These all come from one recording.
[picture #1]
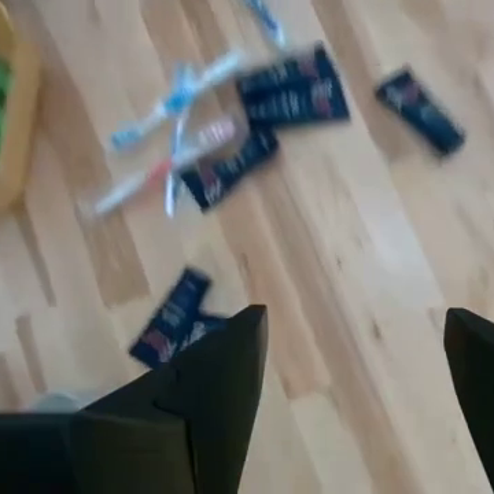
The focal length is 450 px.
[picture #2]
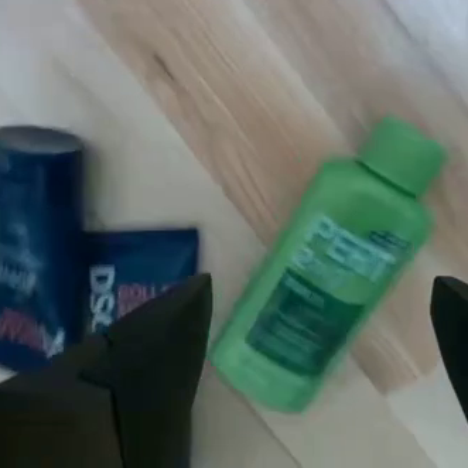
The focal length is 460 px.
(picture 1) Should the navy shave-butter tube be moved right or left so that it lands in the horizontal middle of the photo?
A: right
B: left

B

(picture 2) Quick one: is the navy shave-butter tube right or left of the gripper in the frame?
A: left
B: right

A

